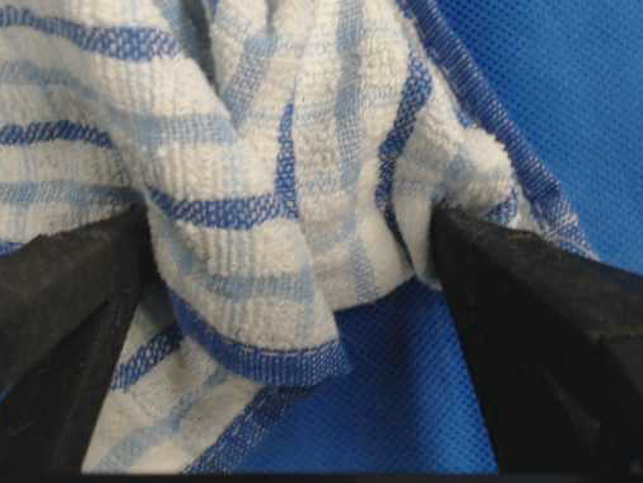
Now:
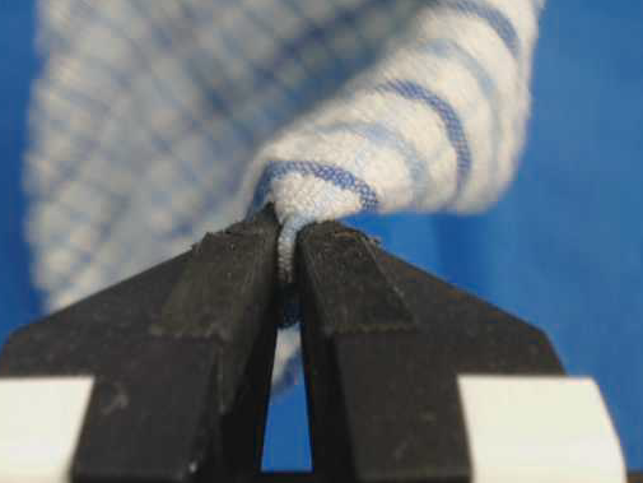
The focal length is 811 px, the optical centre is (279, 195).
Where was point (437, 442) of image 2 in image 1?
on the gripper
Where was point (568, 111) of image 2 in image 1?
out of view
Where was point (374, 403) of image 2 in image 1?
on the gripper
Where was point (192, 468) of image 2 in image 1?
on the gripper
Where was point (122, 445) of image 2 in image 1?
on the gripper
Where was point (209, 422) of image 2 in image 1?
on the gripper
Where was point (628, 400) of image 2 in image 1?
out of view
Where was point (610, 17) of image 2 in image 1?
out of view
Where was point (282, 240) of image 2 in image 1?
moved
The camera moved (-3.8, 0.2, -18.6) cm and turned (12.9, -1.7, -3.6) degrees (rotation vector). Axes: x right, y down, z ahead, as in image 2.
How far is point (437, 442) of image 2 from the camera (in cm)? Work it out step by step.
Same point in image 1: it moves with the camera, so can't triangulate
Depth by eye ~ 7.5 cm
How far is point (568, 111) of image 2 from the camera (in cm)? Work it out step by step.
Same point in image 1: out of view, so can't triangulate
Depth by eye ~ 36.4 cm
